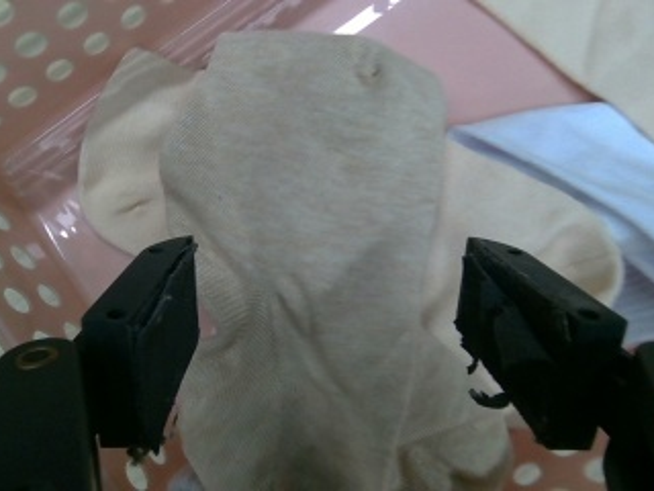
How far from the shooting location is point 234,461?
0.13 m

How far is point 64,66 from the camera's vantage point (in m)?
0.14

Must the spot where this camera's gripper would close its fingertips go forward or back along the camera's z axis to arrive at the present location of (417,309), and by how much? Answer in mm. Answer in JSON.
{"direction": "forward", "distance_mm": 21}

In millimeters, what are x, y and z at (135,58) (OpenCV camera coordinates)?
(-67, -66, 151)

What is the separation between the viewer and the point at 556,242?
0.462 feet

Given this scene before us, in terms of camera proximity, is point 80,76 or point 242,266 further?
point 80,76

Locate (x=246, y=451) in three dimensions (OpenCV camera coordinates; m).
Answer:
(-0.024, 0.061, 0.130)

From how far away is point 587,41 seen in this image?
0.17 m

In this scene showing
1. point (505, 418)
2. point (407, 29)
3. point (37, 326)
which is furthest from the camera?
point (407, 29)

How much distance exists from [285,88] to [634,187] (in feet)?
0.38

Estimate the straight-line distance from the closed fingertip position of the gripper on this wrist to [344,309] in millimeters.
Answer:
23

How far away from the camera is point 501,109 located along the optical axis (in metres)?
0.17

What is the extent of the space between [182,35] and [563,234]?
14.6 centimetres

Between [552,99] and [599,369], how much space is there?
13.3cm

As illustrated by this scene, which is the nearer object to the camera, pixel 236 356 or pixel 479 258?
pixel 479 258

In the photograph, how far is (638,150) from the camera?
6.43 inches

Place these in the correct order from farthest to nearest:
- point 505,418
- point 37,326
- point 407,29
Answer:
point 407,29 → point 505,418 → point 37,326

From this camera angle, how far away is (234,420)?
0.13 m

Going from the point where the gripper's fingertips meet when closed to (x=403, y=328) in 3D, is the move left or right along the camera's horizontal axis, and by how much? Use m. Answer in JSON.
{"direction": "right", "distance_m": 0.022}

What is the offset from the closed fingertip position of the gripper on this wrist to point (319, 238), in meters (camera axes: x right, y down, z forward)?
(-0.003, -0.010, 0.021)

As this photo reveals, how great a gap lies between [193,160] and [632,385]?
121 millimetres

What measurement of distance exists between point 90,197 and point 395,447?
0.13 m

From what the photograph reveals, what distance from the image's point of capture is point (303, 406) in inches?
5.20

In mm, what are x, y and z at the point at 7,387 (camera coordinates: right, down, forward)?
(-43, 19, 56)

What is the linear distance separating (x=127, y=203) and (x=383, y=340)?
100 millimetres

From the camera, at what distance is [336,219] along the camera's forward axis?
13.6 centimetres

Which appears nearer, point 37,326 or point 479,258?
point 479,258
